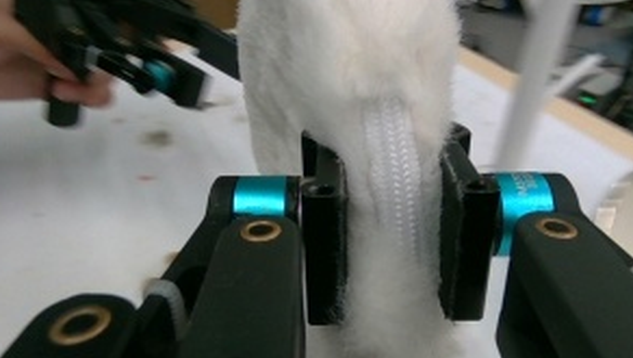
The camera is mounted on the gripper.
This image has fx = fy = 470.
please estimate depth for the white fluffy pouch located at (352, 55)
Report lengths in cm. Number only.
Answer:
9.9
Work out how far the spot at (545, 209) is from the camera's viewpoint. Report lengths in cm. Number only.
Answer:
8.5
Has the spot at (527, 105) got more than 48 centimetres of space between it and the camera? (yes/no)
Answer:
no
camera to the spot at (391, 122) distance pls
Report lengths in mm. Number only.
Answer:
98
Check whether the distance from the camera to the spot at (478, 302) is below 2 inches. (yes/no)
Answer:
no
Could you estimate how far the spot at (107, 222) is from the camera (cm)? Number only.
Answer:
32.9
